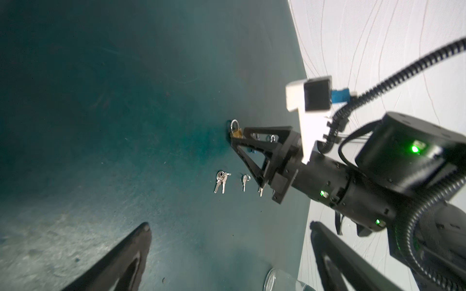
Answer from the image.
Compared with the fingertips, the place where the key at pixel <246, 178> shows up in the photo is higher.
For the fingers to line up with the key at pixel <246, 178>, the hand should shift 36mm right.
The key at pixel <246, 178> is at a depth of 323mm.
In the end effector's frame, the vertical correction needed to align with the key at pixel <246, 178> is 122mm down.
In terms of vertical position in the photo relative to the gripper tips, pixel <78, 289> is further down.
